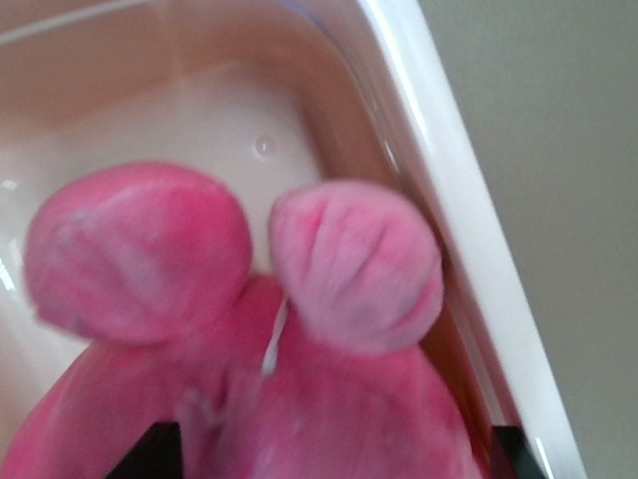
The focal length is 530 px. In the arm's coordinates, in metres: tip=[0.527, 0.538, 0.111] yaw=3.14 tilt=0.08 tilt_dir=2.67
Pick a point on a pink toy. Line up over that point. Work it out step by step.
Pink toy: pixel (329, 463)
Where the gripper would land: (343, 439)
Offset right in the image ≈ -0.004 m
Offset up in the image ≈ -0.005 m
Image right, in the arm's axes = (cos(yaw), sin(yaw)) = (cos(3.14), sin(3.14)) = (-1.000, 0.002)
Image up, in the arm's axes = (-sin(yaw), cos(yaw)) = (-0.002, -1.000)
Move = offset right * image right + offset up * image up = -0.004 * (-1.000, 0.002) + (-0.005) * (-0.002, -1.000) = (0.004, 0.005) m
Goal = tip + move = (0.527, 0.538) + (0.004, 0.005) = (0.531, 0.543) m
Distance to move = sqrt(0.004^2 + 0.005^2) = 0.006 m
Already lined up (within 0.02 m)? 0.006 < 0.02, so yes
